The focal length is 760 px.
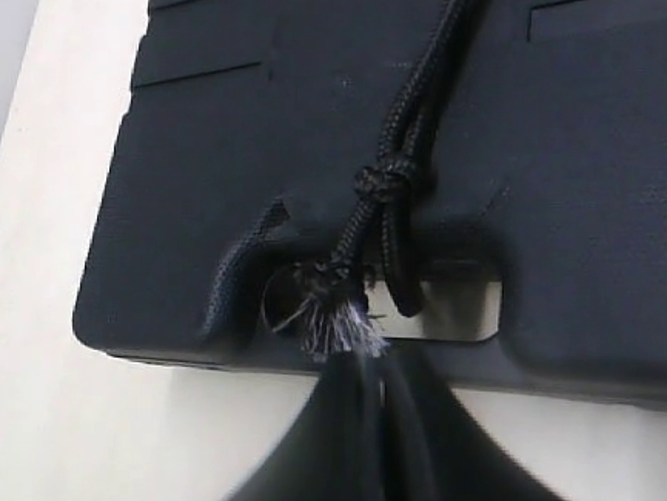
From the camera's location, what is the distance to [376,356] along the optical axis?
0.361ft

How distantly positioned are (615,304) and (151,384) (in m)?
0.246

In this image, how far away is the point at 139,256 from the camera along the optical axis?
11.70 inches

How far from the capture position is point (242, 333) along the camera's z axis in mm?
271

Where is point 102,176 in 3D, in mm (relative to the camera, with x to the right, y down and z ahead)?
(-132, -42, 443)

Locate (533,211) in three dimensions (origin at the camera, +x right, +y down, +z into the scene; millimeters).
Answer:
(56, -11, 208)

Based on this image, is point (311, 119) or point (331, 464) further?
point (311, 119)

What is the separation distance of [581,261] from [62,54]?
0.414 m

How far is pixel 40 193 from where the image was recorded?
1.564 feet

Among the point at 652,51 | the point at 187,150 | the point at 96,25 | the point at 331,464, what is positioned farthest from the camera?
the point at 96,25

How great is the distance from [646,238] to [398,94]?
8.6 centimetres

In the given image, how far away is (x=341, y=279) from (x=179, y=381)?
0.538 feet

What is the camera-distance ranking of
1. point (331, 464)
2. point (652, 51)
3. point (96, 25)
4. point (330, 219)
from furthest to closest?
1. point (96, 25)
2. point (330, 219)
3. point (652, 51)
4. point (331, 464)

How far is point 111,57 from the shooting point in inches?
18.51

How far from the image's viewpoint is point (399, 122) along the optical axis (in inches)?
9.01

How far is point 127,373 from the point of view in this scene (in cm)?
38.4

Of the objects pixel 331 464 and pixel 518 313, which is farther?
pixel 518 313

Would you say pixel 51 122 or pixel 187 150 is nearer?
pixel 187 150

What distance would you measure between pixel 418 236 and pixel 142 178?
133 millimetres

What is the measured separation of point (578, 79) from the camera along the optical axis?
21.1 cm

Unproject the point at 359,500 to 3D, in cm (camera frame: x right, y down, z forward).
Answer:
(0.3, 2.4, 7.3)

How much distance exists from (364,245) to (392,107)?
0.044 metres

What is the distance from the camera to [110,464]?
1.223 ft
